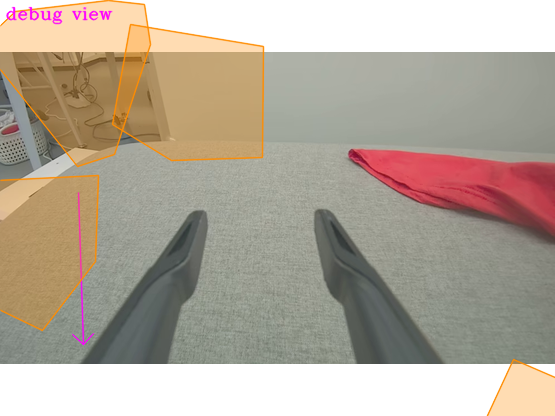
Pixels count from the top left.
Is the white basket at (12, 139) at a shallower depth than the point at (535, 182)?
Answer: No.
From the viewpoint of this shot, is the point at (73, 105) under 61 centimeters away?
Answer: No.
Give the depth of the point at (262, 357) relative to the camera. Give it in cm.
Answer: 16.4
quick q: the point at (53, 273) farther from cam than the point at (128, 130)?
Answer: No.
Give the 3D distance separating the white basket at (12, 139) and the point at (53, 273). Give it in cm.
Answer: 120.6
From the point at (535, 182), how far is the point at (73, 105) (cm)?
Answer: 206.7
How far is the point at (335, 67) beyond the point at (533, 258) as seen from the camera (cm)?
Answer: 31.0
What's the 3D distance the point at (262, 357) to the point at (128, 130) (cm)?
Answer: 145.9
